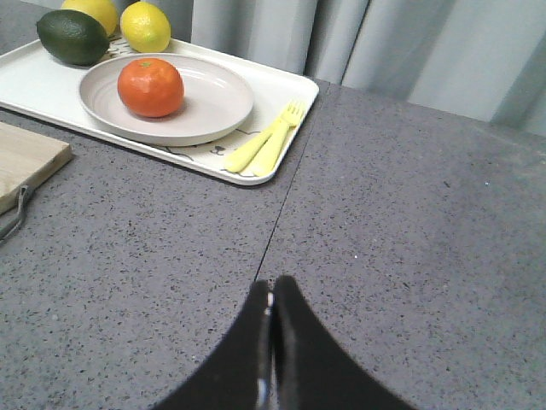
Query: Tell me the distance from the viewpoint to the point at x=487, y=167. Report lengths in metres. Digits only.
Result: 0.522
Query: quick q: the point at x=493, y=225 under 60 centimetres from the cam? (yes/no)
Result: yes
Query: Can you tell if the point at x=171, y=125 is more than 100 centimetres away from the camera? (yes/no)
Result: no
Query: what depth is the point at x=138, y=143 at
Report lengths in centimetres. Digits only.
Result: 43.0
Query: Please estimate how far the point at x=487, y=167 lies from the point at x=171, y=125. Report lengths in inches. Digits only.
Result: 15.2
